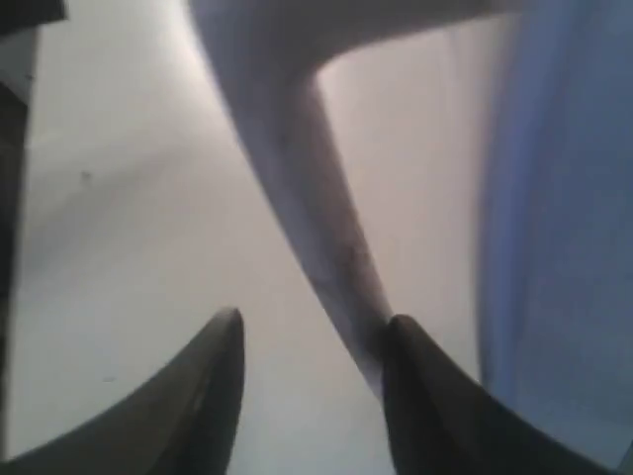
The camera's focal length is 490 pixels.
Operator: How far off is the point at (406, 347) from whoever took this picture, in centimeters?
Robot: 9.7 cm
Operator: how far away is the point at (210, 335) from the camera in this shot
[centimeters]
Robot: 9.9 cm
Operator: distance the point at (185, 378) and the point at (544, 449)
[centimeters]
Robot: 5.6 cm
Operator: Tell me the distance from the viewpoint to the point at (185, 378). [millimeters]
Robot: 83 mm
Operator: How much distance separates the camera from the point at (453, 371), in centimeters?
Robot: 9.1 cm
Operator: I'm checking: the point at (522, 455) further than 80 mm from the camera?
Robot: No
